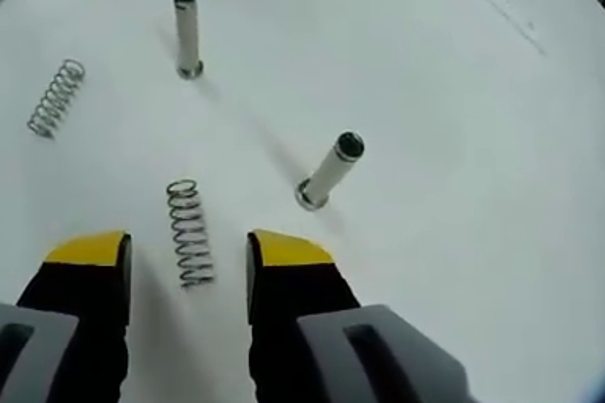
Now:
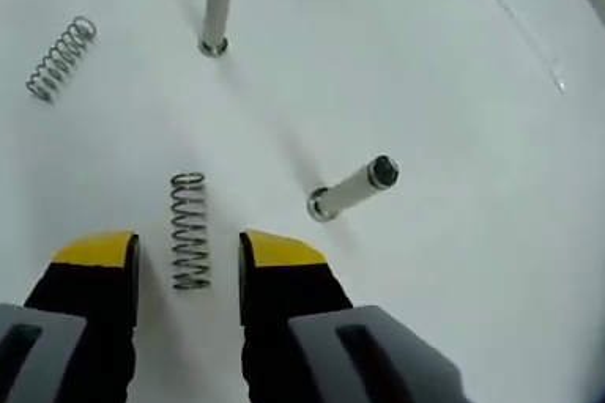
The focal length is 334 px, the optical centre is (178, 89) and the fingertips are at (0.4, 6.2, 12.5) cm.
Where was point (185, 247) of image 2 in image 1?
[187, 248]
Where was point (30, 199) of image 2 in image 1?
[40, 225]
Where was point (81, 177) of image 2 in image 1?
[84, 199]
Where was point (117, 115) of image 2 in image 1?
[111, 141]
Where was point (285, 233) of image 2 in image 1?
[289, 232]
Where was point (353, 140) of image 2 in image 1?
[331, 132]
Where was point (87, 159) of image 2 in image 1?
[88, 183]
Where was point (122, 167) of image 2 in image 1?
[120, 186]
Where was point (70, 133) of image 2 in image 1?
[68, 164]
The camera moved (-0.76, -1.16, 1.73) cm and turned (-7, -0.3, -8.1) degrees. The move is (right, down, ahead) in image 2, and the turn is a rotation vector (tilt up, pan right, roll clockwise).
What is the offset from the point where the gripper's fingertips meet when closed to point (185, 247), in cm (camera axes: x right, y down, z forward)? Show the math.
Same point in image 1: (187, 248)
Lens distortion: noticeable, but triangulation still works here
With the camera's turn undone = (187, 248) rotated by (7, 0.3, 8.1) degrees = (170, 200)
Parallax in y = 200 - 247 = -47 px
Pixels from centre = 200 - 89 = 111 px
Depth = (focal length * move down - pixels from centre * move ahead) / parallax = (334 * (-1.16) - 111 * 1.73) / (-47) = (-387.44 - 192.03) / (-47) = -579.47 / (-47) = 12.3 cm
Right of the camera ~ 0.3 cm
Down from the camera ~ 6.3 cm
From the fingertips = (right, down, depth) - fingertips = (0.3, 6.3, 12.3) - (0.4, 6.2, 12.5) = (-0.1, 0.1, -0.2) cm
Between the fingers? yes
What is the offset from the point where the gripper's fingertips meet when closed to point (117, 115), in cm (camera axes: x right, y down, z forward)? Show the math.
Same point in image 1: (111, 141)
Lens distortion: small
With the camera's turn undone = (111, 141) rotated by (7, 0.3, 8.1) degrees = (110, 90)
Parallax in y = 90 - 115 = -25 px
Pixels from centre = 90 - 89 = 1 px
Depth = (focal length * move down - pixels from centre * move ahead) / parallax = (334 * (-1.16) - 1 * 1.73) / (-25) = (-387.44 - 1.73) / (-25) = -389.17 / (-25) = 15.6 cm
Right of the camera = (x - centre x) * depth / focal length = (117 - 178) * 15.6 / 334 = -2.8 cm
Down from the camera = (y - centre y) * depth / focal length = (115 - 89) * 15.6 / 334 = 1.2 cm
From the fingertips = (right, down, depth) - fingertips = (-2.8, 1.2, 15.6) - (0.4, 6.2, 12.5) = (-3.2, -5.0, 3.1) cm
Between the fingers? no
